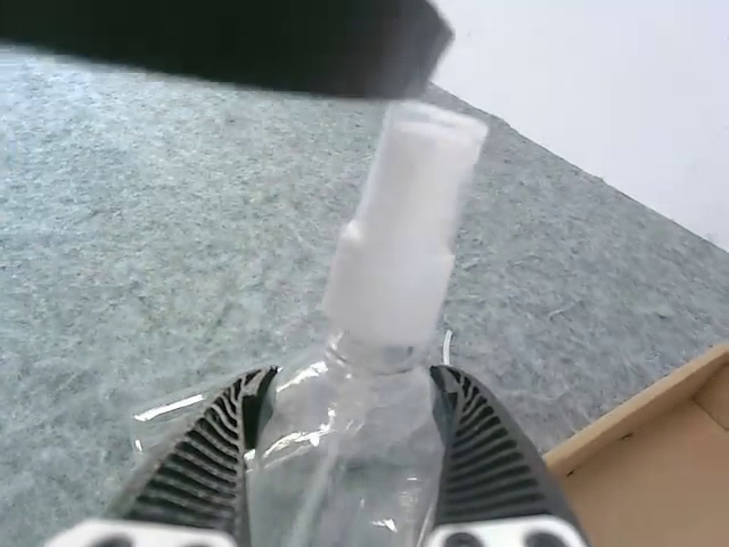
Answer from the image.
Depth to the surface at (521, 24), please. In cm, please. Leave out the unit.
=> 44.6
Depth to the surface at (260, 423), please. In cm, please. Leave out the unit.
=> 11.1
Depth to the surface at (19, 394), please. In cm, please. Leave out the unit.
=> 23.3
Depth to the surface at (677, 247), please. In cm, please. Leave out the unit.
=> 38.1
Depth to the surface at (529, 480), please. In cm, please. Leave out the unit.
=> 8.6
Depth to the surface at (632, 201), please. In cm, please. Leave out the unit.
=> 41.1
